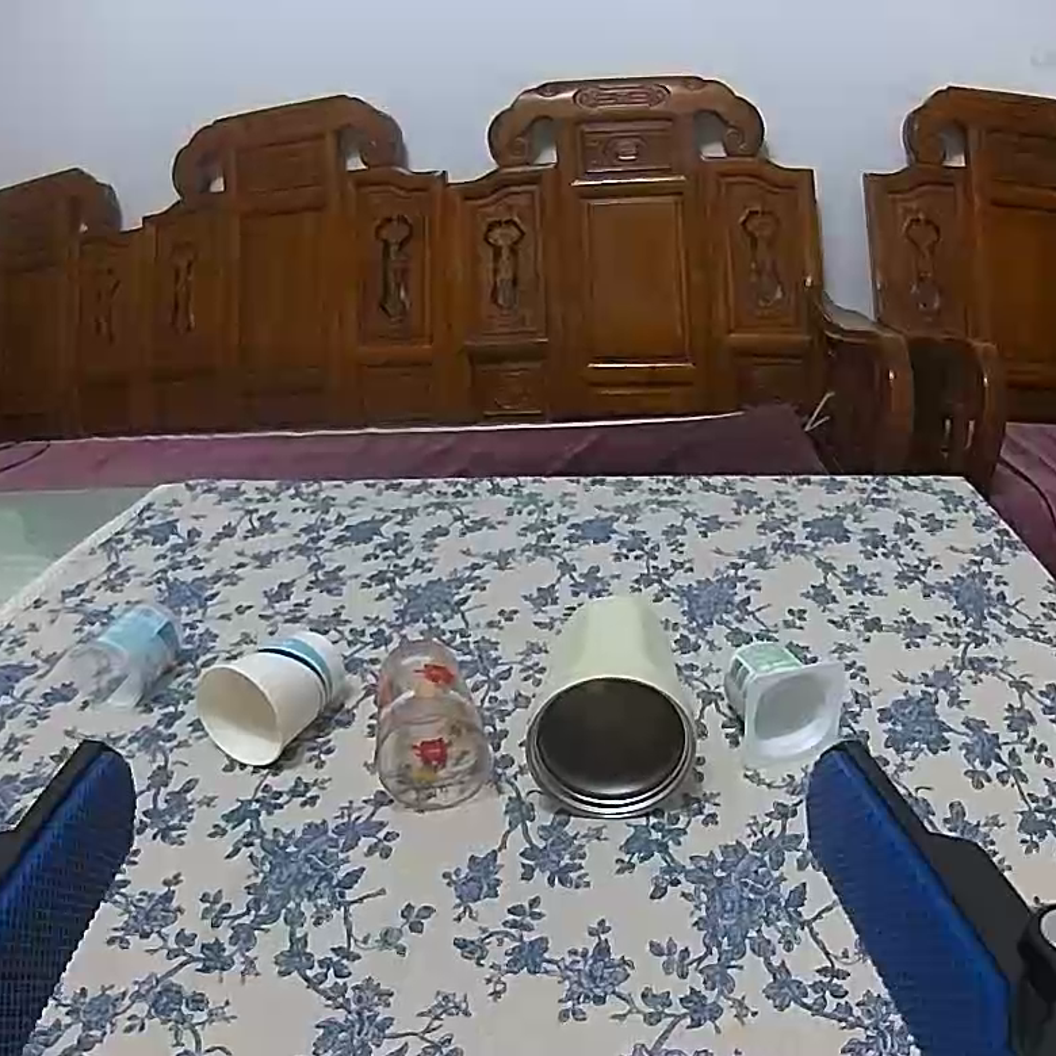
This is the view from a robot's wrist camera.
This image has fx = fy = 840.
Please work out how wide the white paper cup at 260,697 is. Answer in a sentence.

I'd estimate 2.4 in.

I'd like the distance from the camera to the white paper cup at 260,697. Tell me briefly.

19.3 in, roughly.

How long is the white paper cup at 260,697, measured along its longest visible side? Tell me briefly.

Best guess, 4.0 in.

